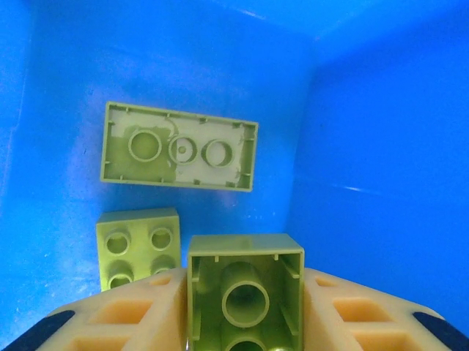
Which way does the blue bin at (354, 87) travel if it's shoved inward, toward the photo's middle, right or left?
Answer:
Left.
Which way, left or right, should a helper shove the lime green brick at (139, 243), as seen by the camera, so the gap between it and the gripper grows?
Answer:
Left.
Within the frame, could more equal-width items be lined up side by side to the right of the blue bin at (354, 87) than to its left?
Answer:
No.
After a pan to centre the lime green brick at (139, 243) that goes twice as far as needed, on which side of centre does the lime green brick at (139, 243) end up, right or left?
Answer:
Right.
